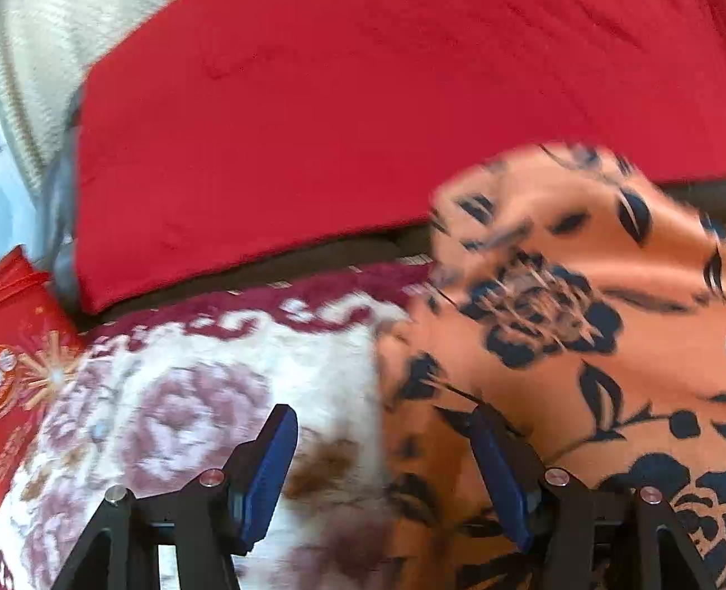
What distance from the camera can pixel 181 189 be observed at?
379mm

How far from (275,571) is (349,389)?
122 mm

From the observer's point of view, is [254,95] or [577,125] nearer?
[577,125]

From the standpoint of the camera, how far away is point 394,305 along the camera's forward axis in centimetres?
26.0

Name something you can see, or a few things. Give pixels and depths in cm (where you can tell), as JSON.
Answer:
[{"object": "white-and-maroon floral blanket", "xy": [204, 385], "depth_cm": 24.0}, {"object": "ribbed cream fabric", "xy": [64, 22]}, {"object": "red cloth", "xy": [411, 105], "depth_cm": 30.7}]

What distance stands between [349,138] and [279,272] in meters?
0.159

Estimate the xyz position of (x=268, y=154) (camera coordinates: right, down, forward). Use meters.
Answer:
(-0.106, -0.158, 0.349)

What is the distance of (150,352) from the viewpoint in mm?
293

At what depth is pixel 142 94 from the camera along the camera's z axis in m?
0.393

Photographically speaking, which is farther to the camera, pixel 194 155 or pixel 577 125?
pixel 194 155

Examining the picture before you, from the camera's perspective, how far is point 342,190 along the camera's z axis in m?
0.332

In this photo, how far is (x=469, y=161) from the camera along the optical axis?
29.5 centimetres

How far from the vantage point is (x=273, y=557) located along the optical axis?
13.6 cm

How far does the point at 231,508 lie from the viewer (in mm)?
67

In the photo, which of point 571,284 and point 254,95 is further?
point 254,95

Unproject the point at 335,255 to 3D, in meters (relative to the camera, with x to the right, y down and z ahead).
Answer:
(-0.028, -0.040, 0.346)

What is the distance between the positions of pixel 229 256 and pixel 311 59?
253 mm

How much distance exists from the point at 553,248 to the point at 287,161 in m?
0.286
